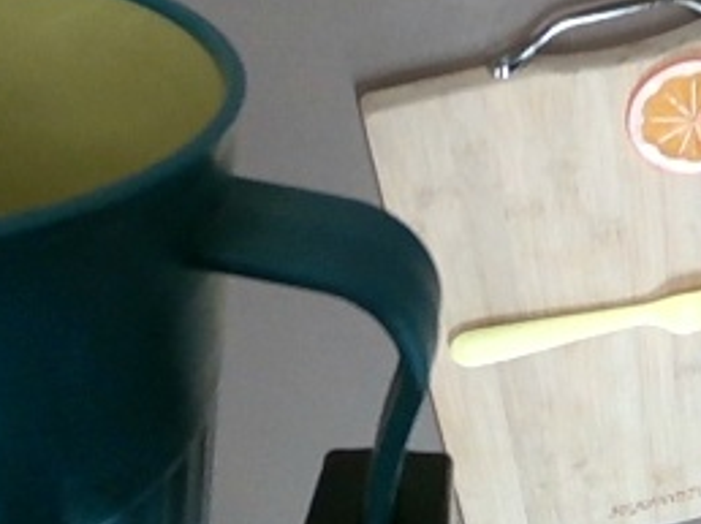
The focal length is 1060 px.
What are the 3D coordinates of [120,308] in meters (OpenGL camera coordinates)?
(-0.022, -0.004, -0.107)

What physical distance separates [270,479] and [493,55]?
28.0 centimetres

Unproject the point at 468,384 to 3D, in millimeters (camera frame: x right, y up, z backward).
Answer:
(62, -63, -553)

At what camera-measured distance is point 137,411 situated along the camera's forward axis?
4.58 inches

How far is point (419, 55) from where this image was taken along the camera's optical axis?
453mm

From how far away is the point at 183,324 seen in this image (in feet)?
0.384

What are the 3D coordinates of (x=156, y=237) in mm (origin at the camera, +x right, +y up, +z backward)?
(-19, 3, -106)

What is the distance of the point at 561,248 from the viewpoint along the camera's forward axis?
50.3cm

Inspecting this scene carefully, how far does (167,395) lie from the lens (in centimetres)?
12.0

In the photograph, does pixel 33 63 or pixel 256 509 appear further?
pixel 256 509

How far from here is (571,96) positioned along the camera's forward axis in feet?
1.484

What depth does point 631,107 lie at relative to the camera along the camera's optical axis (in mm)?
455

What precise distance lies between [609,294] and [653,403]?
8.6 cm

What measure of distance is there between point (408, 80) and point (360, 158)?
46 mm

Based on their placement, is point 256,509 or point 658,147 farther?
point 256,509

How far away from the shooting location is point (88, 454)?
113 millimetres

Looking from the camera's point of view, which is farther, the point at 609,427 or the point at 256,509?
the point at 256,509

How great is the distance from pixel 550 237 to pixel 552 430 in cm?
13.3

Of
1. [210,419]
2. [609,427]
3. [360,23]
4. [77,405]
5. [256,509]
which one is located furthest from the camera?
[256,509]

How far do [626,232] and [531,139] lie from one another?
75mm

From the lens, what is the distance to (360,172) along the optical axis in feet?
1.600

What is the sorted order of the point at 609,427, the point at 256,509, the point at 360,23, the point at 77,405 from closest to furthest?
the point at 77,405 → the point at 360,23 → the point at 609,427 → the point at 256,509
